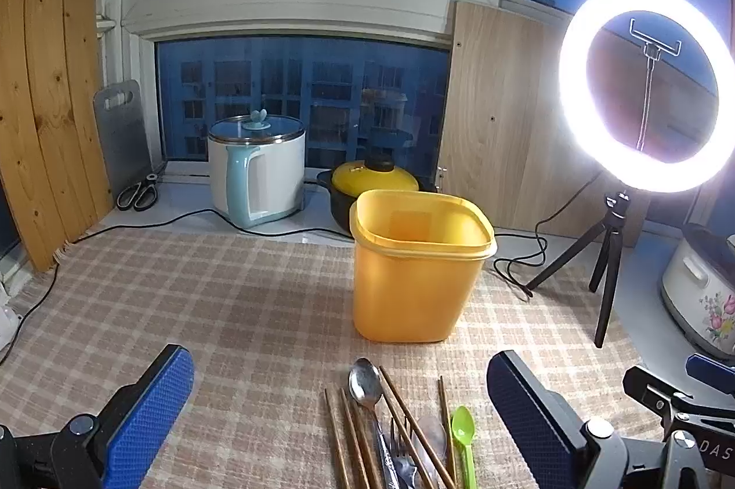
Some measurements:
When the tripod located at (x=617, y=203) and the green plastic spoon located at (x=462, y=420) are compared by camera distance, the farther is the tripod.
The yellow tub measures 126 mm across.
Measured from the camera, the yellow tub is 308 mm away.
